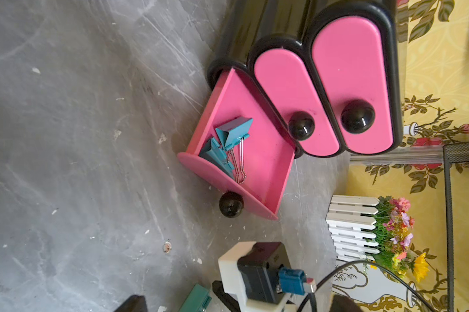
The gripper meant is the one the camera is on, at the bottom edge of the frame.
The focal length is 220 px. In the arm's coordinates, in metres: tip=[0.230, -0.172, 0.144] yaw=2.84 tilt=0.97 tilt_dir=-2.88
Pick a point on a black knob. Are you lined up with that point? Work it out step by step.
Black knob: pixel (359, 114)
Spot straight below the gripper: (104, 247)
Error right in the image ≈ 0.166 m
Error up in the image ≈ 0.112 m
Image right, in the arm's axes = (cos(yaw), sin(yaw)) = (cos(2.84), sin(2.84)) = (-0.955, 0.297)
Image up, in the arm's axes = (-sin(yaw), cos(yaw)) = (-0.297, -0.955)
Move = error right × image right + error up × image up = 0.166 × (-0.955, 0.297) + 0.112 × (-0.297, -0.955) = (-0.192, -0.058) m
Goal = tip + move = (0.230, -0.172) + (-0.192, -0.058) = (0.038, -0.230) m
Distance to move = √((-0.192)² + (-0.058)²) = 0.201 m
Lined up (within 0.02 m)? 0.201 ≥ 0.02, so no
